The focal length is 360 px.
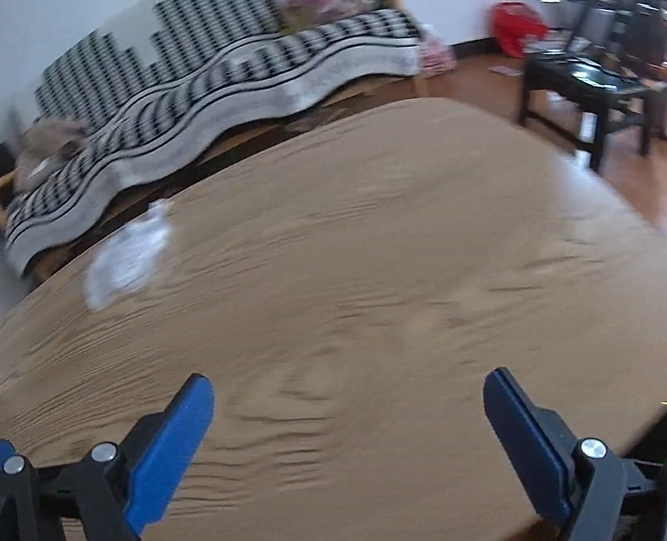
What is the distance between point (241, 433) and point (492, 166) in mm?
347

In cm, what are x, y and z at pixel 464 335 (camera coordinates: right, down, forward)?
(9.0, 4.5, 23.6)

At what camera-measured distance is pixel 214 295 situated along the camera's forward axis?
1.123 ft

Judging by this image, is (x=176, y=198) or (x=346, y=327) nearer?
(x=346, y=327)

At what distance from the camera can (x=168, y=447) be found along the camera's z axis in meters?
0.08

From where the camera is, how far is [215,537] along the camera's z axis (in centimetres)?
18.6

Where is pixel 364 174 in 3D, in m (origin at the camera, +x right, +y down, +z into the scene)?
(0.034, -0.109, 0.400)

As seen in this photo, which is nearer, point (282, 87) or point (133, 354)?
point (133, 354)

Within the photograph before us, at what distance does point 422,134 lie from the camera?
42.9cm

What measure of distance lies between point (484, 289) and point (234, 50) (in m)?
1.45

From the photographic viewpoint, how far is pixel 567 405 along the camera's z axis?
0.586ft

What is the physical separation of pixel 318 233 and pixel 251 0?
56.21 inches

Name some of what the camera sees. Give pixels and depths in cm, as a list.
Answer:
- chair (590,93): 77.0 cm
- white trash (131,252): 37.3 cm
- sofa cover (230,69): 96.7 cm

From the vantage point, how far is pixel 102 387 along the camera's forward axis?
308 mm

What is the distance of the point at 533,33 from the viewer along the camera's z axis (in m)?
1.55

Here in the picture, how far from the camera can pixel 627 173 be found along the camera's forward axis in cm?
85.7

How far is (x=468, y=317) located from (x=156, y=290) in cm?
33.2

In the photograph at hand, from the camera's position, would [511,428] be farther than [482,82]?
No
